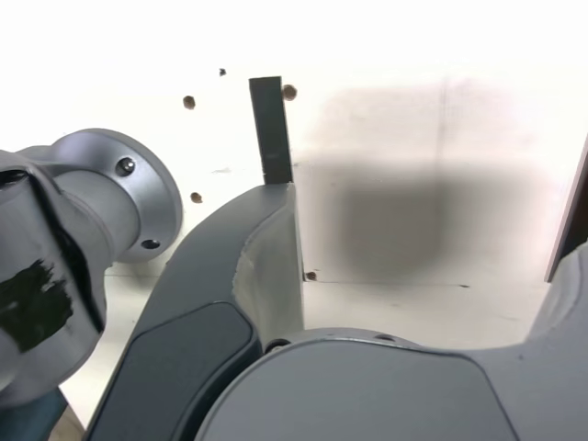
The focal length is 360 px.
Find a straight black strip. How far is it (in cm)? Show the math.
Position in the image: (266, 89)
Endpoints: (256, 132), (287, 128)
Apparent size = √((287 − 256)² + (132 − 128)²) = 31 px
Actual size ≈ 2.0 cm
Distance = focal length × actual size ÷ apparent size = 360 × 2.0 ÷ 31 = 23.2 cm
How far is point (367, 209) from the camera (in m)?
0.242
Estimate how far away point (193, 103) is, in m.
0.226
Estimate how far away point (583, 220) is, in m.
0.221
